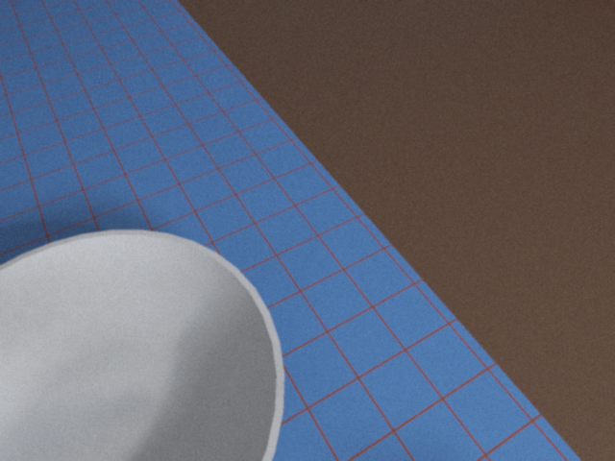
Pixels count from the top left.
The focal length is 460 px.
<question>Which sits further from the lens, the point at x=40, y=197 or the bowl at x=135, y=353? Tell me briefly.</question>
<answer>The point at x=40, y=197 is further away.</answer>
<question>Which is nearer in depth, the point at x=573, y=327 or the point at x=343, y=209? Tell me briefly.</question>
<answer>The point at x=343, y=209 is the nearer one.</answer>
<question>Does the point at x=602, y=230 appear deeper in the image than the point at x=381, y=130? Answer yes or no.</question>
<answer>no</answer>
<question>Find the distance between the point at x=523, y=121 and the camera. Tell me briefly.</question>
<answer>Depth: 143.7 centimeters.</answer>
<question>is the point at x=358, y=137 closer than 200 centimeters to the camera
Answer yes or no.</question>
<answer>yes</answer>
